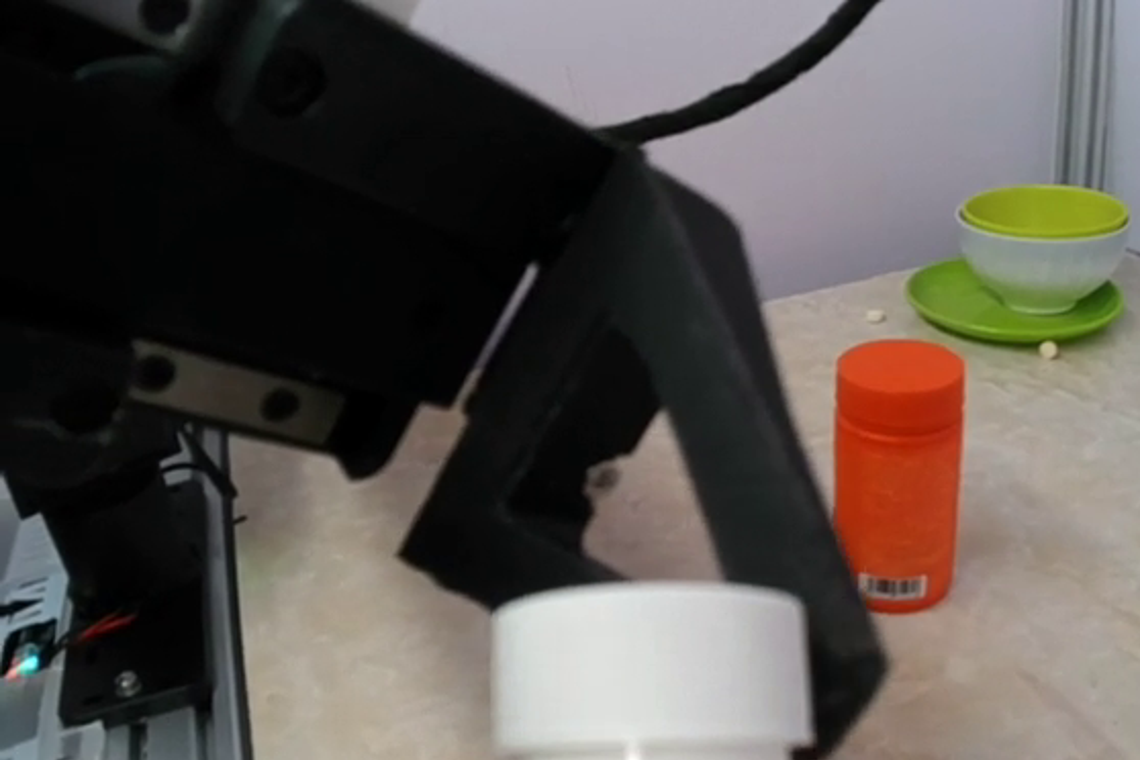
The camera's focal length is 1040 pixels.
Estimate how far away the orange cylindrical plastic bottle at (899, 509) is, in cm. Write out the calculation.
Actual size ≈ 11.6 cm
Endpoints: (899, 340), (899, 613)
Size in the image = 613 - 340 = 273 px
Depth = focal length × actual size / size in the image = 1040 × 11.6 / 273 = 44.2 cm
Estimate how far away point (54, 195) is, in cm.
10.4
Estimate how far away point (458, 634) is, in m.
0.456
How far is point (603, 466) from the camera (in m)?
0.149
